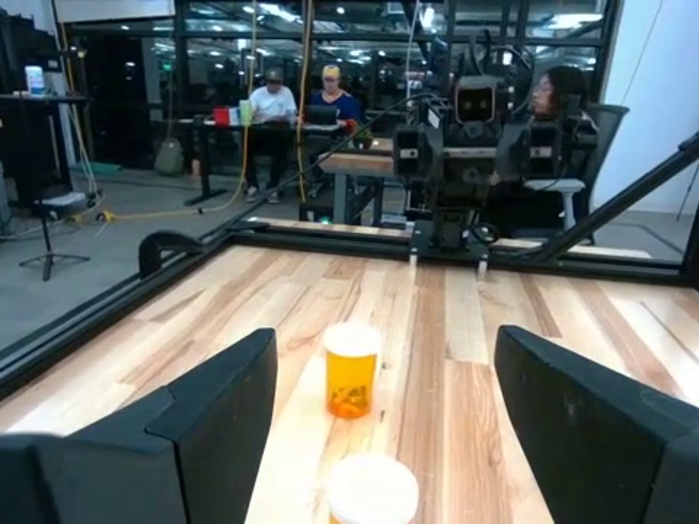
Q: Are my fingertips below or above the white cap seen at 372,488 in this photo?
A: The fingertips appear above the white cap seen at 372,488 in the photo.
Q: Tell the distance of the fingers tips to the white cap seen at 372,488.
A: Around 0.149 m, I'd say.
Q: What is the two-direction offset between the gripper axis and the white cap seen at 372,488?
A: Move the gripper 0.001 m to the right and 0.125 m down.
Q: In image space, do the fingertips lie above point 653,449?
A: Yes.
